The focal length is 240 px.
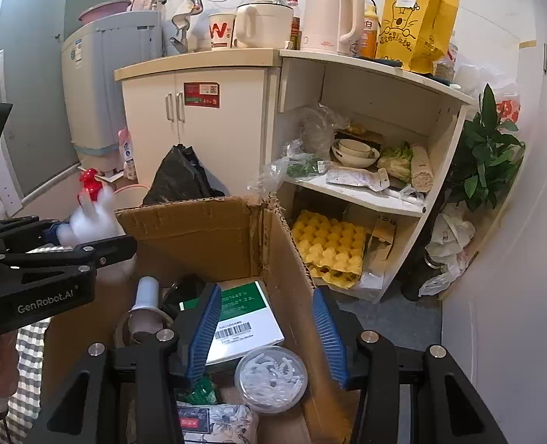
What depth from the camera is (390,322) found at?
0.819 meters

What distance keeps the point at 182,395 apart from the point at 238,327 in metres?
0.100

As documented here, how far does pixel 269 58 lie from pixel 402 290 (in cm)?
99.0

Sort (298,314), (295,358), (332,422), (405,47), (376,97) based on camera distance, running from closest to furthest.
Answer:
1. (332,422)
2. (295,358)
3. (298,314)
4. (405,47)
5. (376,97)

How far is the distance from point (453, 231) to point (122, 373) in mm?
911

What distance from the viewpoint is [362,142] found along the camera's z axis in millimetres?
803

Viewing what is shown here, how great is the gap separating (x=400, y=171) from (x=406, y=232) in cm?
22.4

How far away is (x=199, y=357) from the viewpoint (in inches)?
3.01

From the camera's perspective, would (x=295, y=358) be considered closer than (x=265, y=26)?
Yes

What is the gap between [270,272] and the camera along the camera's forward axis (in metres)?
0.320

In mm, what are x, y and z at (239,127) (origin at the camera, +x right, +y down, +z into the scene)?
(-96, -270, 649)

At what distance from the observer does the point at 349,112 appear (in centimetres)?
84.7

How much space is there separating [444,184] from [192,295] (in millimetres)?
730

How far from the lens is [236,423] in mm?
157

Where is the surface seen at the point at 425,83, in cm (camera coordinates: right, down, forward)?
(33.6, -30.6, 38.8)

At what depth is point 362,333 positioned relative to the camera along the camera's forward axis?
0.256 feet

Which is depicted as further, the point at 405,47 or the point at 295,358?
the point at 405,47

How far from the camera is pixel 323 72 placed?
0.787 meters

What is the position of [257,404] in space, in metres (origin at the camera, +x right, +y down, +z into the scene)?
(-0.013, 0.155, 0.162)

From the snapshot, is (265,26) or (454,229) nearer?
(265,26)

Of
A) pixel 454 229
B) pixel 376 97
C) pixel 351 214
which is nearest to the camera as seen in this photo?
pixel 454 229

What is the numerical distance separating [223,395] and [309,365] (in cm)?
11.2

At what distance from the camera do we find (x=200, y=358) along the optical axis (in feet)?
0.256
